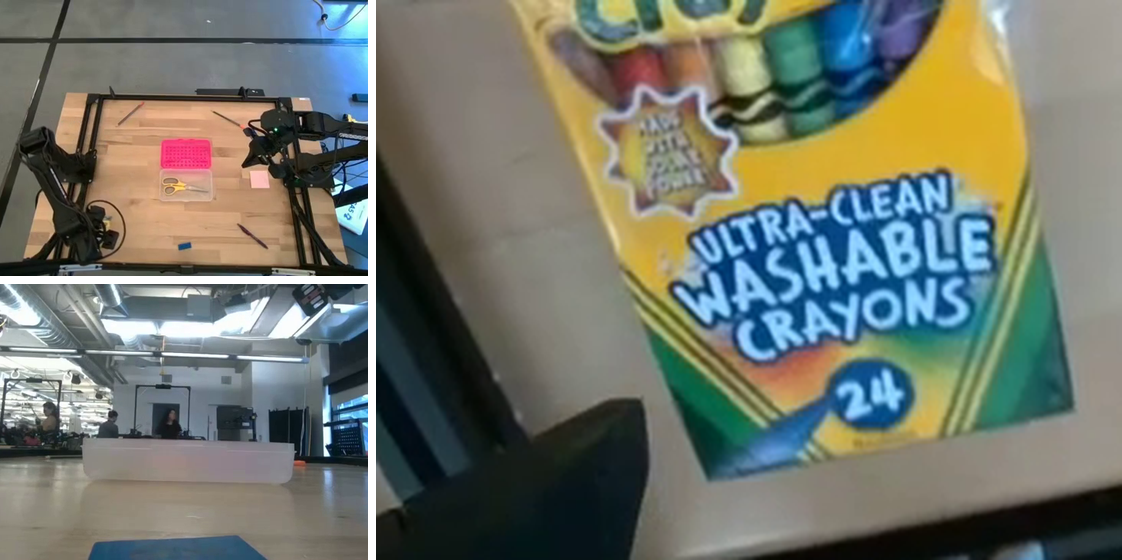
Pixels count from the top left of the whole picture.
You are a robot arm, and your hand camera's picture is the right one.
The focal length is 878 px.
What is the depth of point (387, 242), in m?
0.167
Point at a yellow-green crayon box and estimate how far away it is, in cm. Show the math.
Location: (790, 147)
Endpoints: (577, 156), (1013, 75)
Size in the image = √((1013 - 577)² + (156 - 75)²) = 443 px
Physical size ≈ 6.9 cm
Distance from the camera = focal length × physical size / size in the image = 878 × 6.9 / 443 = 13.7 cm
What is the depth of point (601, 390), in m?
0.192
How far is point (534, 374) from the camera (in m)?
0.191
